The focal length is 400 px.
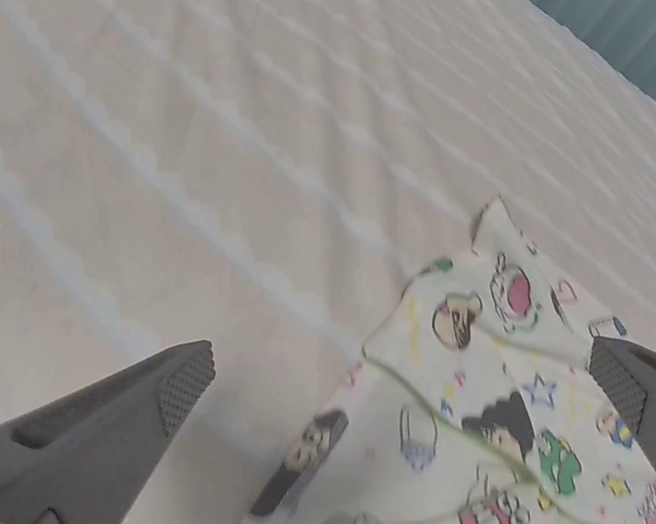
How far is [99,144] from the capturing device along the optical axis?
0.787 feet

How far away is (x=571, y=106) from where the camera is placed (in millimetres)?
545

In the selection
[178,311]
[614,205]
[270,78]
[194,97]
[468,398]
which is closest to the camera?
[178,311]

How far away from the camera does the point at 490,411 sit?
0.792 ft

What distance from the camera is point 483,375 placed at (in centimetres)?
25.3

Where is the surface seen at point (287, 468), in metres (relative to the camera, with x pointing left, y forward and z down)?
(0.021, 0.196, 0.101)

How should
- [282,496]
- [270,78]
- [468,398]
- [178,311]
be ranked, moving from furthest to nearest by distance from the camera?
[270,78] > [468,398] > [178,311] > [282,496]

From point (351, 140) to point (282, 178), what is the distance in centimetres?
7.7

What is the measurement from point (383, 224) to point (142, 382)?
230mm

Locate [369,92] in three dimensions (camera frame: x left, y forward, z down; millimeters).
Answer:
(-37, 362, -161)

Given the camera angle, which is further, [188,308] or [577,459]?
[577,459]

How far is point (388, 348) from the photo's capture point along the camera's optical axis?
0.242 meters

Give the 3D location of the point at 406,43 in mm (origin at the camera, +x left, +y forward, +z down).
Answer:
(-92, 440, -268)

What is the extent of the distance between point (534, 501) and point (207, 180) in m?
0.286

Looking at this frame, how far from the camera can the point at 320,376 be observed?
0.737 feet

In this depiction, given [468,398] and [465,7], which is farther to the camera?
[465,7]

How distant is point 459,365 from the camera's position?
25.1 cm

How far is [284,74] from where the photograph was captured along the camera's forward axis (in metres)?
0.331

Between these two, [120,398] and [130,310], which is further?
[130,310]

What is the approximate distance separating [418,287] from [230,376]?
12.5 cm

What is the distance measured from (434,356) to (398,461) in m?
0.067

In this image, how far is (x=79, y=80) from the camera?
253 millimetres

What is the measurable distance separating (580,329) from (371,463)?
8.42 inches
